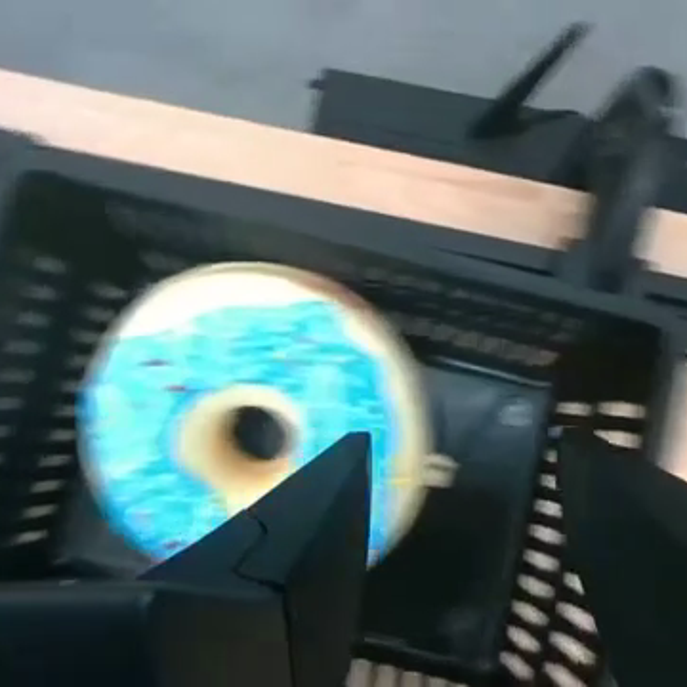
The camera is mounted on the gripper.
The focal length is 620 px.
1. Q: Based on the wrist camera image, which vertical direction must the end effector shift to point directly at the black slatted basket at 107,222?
Up
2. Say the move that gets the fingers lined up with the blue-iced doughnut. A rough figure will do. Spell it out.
Two inches left, then zero inches up
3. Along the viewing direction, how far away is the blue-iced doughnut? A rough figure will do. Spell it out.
Five inches
